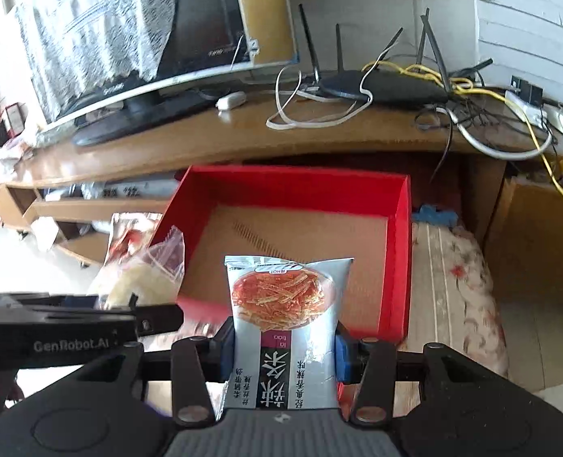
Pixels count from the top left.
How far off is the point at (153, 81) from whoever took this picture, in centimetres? 59.1 centimetres
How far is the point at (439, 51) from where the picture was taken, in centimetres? 43.2 centimetres
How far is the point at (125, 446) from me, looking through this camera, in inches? 1.5 inches
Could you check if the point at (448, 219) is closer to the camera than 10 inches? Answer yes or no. No
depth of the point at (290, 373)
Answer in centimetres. 10.5 centimetres
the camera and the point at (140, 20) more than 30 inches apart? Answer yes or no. No
